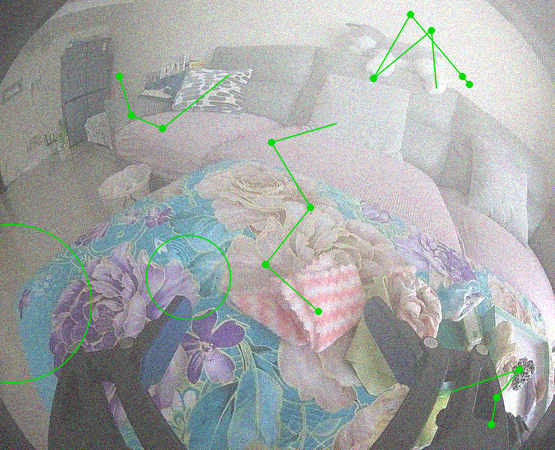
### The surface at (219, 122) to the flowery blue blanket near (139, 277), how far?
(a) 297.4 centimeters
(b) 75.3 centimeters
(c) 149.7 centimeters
(b) 75.3 centimeters

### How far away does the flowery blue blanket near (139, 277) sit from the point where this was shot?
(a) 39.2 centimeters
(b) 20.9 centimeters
(b) 20.9 centimeters

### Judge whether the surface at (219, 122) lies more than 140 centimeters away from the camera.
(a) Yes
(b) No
(b) No

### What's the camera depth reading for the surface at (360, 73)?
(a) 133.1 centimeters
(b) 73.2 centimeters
(b) 73.2 centimeters

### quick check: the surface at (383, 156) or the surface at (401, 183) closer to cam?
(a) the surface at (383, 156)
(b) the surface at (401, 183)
(b) the surface at (401, 183)

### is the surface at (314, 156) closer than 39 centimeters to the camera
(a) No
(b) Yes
(a) No

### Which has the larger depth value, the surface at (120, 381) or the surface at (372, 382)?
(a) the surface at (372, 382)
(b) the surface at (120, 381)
(a) the surface at (372, 382)

